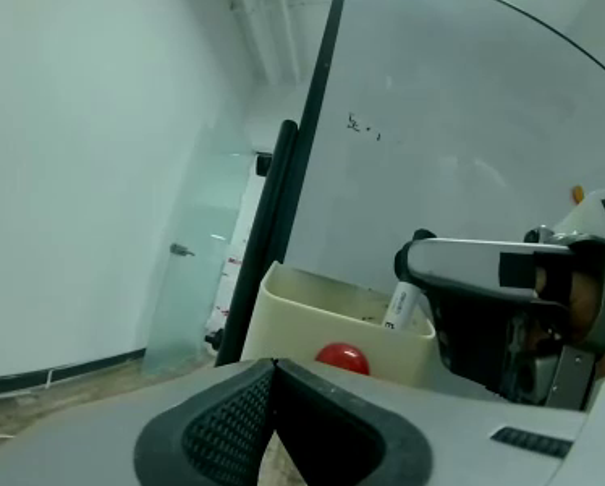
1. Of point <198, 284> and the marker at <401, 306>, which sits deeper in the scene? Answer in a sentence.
Point <198, 284> sits farther back.
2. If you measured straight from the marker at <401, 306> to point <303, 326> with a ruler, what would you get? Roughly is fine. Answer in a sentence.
My estimate is 6 cm.
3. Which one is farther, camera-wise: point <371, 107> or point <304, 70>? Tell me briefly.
Looks like point <304, 70>.
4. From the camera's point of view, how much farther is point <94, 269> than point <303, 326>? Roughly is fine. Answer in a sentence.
Point <94, 269> is farther by 106 cm.
